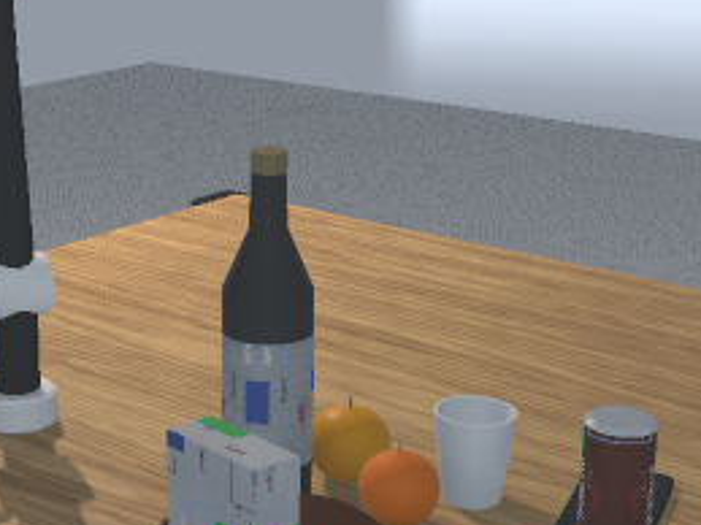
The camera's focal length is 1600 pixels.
distance from pixel (166, 399) to the cup @ (475, 447)?
a. 0.70 m
b. 0.10 m
c. 0.37 m
d. 0.19 m
c
Which sits closer to the camera, pixel (166, 399) or the can @ (613, 496), in this frame?
a. pixel (166, 399)
b. the can @ (613, 496)
b
In this picture, how far from the camera is pixel (336, 464)?
a. 2.14 m
b. 1.36 m
b
Give the depth of pixel (401, 474) relative to the camera.
a. 0.61 m
b. 1.29 m
c. 2.71 m
b
Can you tell how far the cup @ (475, 447) is from the camera?
a. 1.33 m
b. 1.97 m
c. 0.90 m
d. 2.92 m
a
quick q: pixel (255, 239) farther from cam than pixel (223, 496)?
a. Yes
b. No
a
I'd like the distance from the camera to pixel (293, 409).
a. 1.30 m
b. 0.82 m
c. 2.08 m
a
Pixel (293, 409) is how far from the can @ (613, 496)?
a. 0.14 m
b. 0.49 m
c. 0.26 m
c
